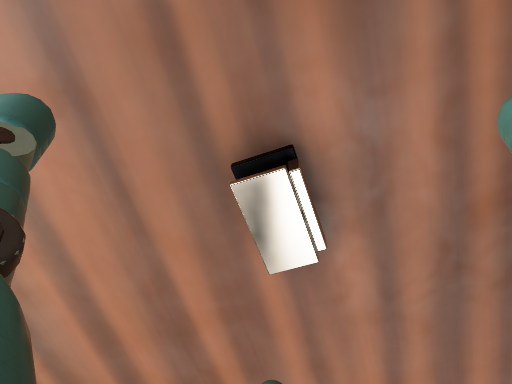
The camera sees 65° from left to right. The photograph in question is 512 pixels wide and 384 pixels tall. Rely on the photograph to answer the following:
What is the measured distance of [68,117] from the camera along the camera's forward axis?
0.655ft

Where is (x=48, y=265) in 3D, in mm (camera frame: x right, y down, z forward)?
(-128, 45, 246)

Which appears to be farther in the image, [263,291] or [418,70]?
[263,291]

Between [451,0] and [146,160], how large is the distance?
0.160 metres

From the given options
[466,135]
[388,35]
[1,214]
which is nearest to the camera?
[1,214]

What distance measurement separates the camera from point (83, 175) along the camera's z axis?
0.215m

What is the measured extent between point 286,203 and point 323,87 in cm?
5.8

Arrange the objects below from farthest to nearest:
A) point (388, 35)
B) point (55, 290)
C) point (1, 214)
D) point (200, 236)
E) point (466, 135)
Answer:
1. point (55, 290)
2. point (200, 236)
3. point (466, 135)
4. point (388, 35)
5. point (1, 214)

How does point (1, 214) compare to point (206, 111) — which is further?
point (206, 111)

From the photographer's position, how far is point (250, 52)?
182mm

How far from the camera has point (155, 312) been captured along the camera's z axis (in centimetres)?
26.2

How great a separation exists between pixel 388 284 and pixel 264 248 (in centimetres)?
9.0

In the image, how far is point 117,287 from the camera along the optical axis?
252mm

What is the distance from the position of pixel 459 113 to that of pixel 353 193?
64 mm

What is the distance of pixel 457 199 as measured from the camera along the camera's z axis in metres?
0.215

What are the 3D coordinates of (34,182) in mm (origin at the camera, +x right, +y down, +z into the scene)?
(-121, -5, 218)

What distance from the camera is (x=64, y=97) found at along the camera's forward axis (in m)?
0.195

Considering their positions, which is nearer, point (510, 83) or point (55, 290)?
point (510, 83)

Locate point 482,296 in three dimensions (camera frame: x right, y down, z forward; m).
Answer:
(0.140, 0.064, 0.246)

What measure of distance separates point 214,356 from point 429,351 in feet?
0.483

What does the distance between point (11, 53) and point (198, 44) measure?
88 mm

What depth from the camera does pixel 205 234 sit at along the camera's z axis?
0.231 m

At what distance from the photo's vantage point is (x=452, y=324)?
258 mm
